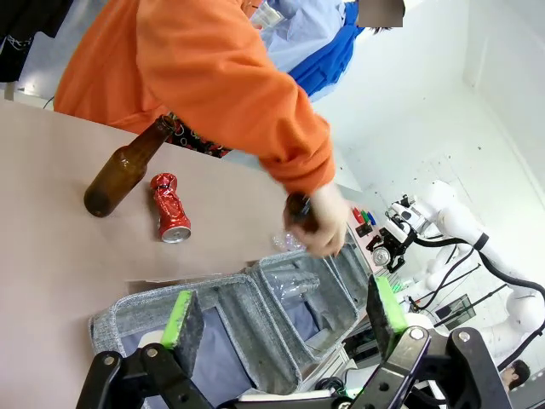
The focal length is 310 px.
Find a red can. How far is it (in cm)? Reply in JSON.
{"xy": [170, 217], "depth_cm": 49.6}
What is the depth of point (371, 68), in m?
2.39
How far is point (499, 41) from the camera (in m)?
1.78
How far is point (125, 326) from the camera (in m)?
0.36
